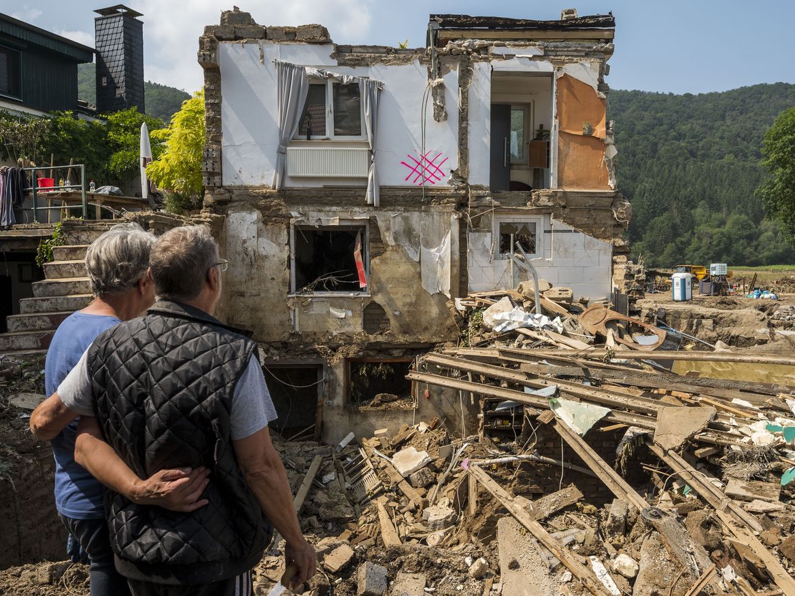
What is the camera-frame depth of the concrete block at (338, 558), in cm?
501.2
